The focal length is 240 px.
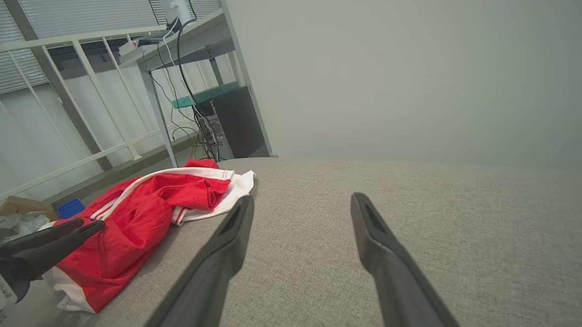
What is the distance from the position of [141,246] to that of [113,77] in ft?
7.99

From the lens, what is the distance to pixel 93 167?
2.06 metres

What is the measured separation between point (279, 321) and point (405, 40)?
596 millimetres

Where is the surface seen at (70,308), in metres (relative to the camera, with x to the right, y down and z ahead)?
(-0.248, 0.163, 0.257)

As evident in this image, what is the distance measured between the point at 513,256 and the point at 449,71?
0.47 m

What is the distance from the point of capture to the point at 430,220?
0.737 ft

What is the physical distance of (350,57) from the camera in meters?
0.63

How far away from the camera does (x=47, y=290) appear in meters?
0.31

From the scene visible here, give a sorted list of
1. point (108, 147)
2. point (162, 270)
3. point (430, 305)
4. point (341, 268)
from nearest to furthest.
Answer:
point (430, 305) → point (341, 268) → point (162, 270) → point (108, 147)

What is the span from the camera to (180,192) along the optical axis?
355 mm

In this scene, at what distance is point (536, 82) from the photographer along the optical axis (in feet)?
1.43

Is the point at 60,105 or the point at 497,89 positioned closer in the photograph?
the point at 497,89

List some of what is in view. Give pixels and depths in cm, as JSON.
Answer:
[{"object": "desk", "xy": [192, 38], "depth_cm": 100.0}]

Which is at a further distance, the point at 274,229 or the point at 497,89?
the point at 497,89

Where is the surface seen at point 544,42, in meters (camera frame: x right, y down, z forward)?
(0.452, -0.218, 0.409)

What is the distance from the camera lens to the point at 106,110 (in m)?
2.09

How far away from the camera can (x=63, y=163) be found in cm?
191.5

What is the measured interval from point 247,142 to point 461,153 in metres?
1.46
